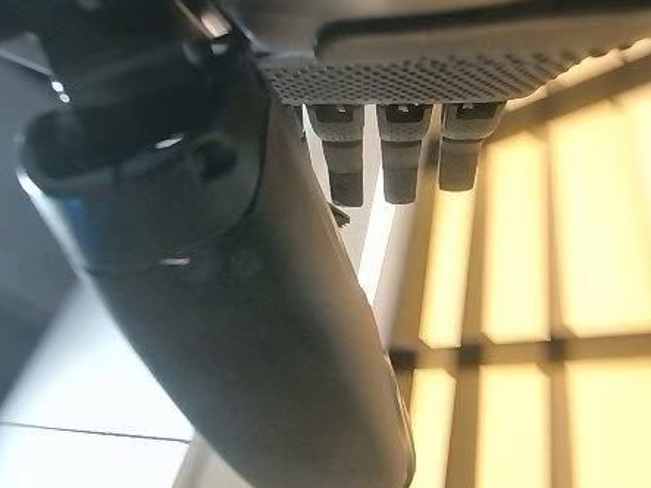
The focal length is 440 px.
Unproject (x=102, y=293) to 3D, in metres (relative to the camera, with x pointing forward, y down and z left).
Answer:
(0.057, 0.006, 0.027)

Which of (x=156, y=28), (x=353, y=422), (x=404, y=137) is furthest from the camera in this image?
(x=404, y=137)

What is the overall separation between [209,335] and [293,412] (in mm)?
22

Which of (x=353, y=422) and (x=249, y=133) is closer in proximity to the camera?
(x=249, y=133)

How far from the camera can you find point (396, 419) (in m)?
0.09

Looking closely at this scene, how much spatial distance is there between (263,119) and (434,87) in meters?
0.04

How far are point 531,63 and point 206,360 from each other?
62 millimetres

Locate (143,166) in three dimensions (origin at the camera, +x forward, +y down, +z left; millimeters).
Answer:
(49, -8, 19)

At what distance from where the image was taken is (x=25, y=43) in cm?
5.0

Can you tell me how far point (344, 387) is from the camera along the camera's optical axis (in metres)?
0.07

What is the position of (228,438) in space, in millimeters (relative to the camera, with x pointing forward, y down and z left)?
(75, 33, 16)

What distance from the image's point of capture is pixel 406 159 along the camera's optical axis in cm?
15.5

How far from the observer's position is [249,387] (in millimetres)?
67

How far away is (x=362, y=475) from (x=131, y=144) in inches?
2.90

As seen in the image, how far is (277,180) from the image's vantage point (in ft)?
0.18

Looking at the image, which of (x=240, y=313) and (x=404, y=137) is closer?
(x=240, y=313)

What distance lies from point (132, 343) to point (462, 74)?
0.201ft

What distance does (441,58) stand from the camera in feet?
0.20

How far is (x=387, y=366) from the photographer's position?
8.5cm

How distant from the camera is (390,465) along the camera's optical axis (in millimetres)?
89

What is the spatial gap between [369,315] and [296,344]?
19mm

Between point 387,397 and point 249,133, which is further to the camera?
point 387,397

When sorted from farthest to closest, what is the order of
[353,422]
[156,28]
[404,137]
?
1. [404,137]
2. [353,422]
3. [156,28]
